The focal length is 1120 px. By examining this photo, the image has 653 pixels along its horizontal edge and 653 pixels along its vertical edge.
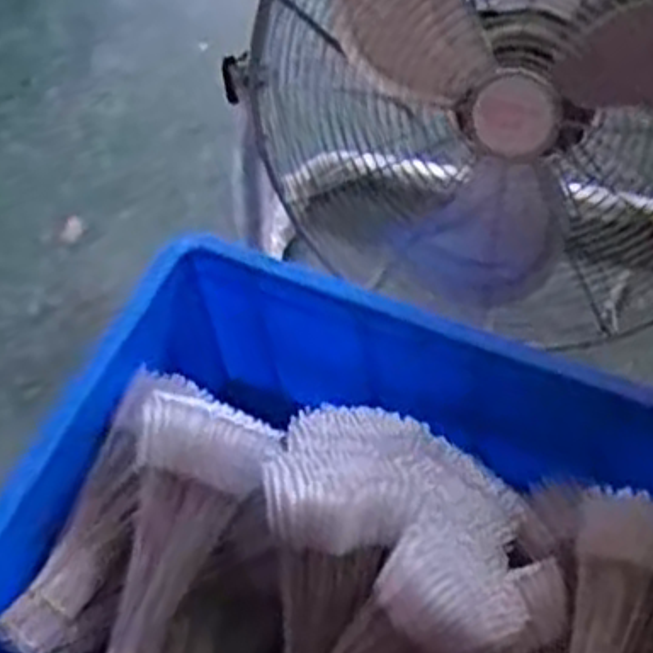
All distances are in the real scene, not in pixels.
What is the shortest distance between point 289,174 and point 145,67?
1.064ft

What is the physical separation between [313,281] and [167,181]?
0.370 meters

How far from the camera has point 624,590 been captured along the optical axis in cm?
80.4

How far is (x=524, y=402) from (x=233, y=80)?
0.378 m

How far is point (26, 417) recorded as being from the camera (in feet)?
3.625

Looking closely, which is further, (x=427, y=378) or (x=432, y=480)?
(x=427, y=378)

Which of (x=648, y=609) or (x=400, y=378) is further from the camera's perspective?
(x=400, y=378)

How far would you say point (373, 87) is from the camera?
912mm

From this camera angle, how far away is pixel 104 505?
35.68 inches

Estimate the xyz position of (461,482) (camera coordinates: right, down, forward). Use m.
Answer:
(0.104, 0.119, 0.858)

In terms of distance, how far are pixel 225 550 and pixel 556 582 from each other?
25.0cm

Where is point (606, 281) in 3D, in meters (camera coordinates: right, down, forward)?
(0.288, -0.046, 1.136)

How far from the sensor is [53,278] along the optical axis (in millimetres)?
1232

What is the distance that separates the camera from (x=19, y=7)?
128.6 cm

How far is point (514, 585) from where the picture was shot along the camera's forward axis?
0.794m

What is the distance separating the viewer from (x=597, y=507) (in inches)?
32.87

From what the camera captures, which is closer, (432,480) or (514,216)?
(432,480)

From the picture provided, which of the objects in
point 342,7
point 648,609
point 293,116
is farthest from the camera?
point 293,116

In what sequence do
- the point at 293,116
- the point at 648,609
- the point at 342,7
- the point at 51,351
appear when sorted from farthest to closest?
the point at 51,351 → the point at 293,116 → the point at 342,7 → the point at 648,609

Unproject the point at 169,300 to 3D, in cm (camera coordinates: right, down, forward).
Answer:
(-13.1, -2.2, 94.2)

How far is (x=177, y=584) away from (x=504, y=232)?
404 mm

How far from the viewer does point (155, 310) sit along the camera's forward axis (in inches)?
36.60

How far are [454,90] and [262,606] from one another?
43.6 centimetres
